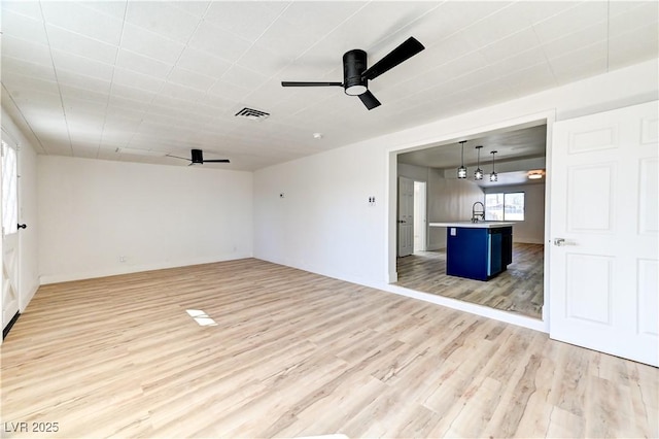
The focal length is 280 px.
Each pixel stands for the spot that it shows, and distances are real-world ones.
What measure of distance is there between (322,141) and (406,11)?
3199 mm

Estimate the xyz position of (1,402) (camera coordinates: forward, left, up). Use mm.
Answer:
(1914, 2275, -1268)

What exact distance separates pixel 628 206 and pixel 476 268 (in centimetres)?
282

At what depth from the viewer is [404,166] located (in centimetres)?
787

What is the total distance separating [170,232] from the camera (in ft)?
22.7

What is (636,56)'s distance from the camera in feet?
7.51

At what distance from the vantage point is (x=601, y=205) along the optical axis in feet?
8.29

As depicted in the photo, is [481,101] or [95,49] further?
[481,101]

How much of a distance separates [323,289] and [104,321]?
2.99 meters

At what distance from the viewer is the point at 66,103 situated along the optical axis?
307cm

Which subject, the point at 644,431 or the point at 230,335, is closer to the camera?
the point at 644,431

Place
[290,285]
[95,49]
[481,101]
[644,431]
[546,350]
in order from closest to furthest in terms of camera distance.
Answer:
[644,431]
[95,49]
[546,350]
[481,101]
[290,285]

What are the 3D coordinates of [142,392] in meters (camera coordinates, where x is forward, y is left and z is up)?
(2.02, 1.37, -1.26)

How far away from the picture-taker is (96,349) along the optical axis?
2.66 m

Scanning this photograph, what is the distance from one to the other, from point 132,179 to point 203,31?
5.82m

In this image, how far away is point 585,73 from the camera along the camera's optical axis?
8.42ft

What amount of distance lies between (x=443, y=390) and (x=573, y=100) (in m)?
3.02

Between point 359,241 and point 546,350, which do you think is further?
point 359,241

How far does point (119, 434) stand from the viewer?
1629mm

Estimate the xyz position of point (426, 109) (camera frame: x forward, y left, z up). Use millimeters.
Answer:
(3428, -1209, 1362)

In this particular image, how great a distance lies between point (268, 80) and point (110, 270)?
602 centimetres

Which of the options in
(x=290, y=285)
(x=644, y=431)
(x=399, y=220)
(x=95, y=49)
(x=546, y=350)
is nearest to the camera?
(x=644, y=431)

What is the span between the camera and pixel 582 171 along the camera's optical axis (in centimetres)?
262
